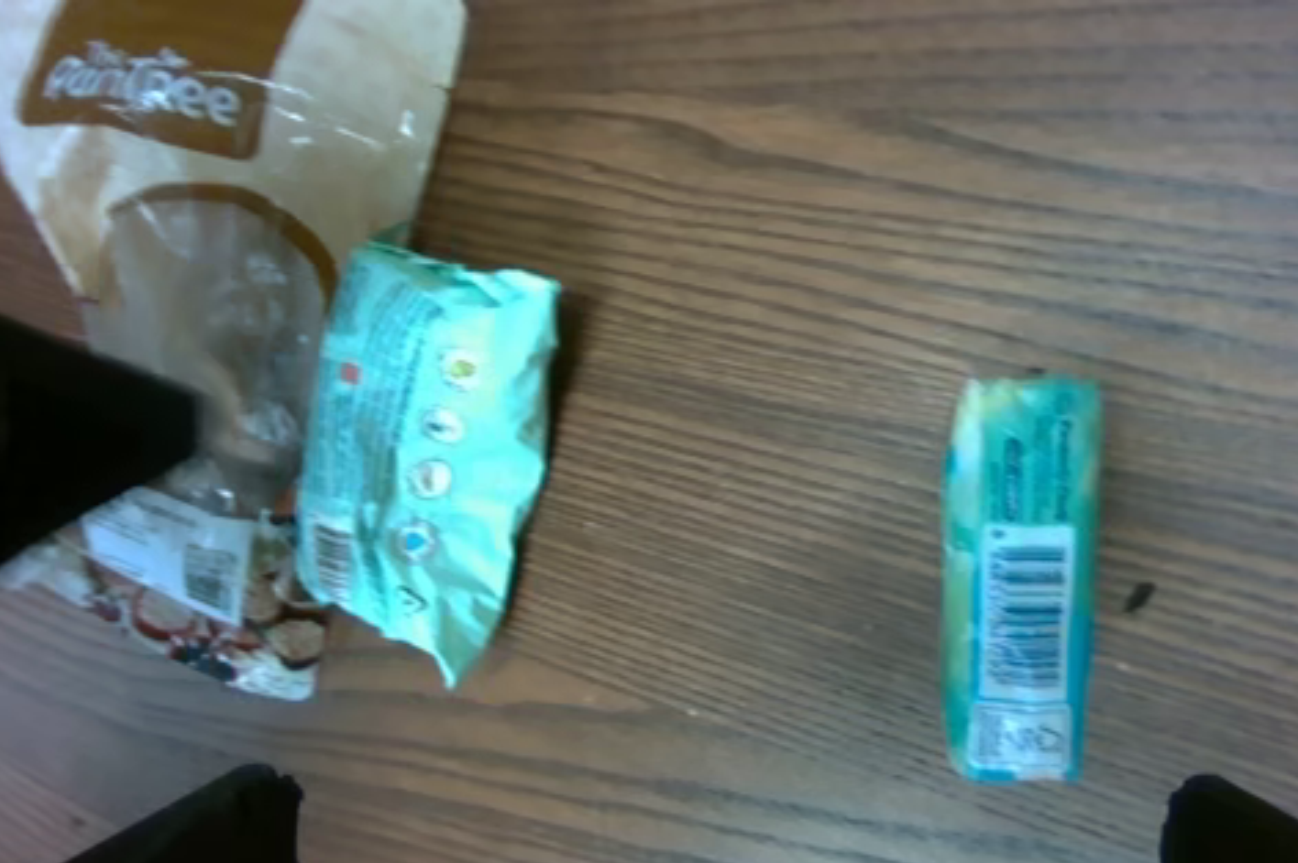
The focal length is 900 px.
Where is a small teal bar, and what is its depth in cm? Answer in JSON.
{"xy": [1021, 575], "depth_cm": 16.0}
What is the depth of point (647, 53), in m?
0.237
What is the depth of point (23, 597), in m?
0.359
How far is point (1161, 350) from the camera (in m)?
0.196
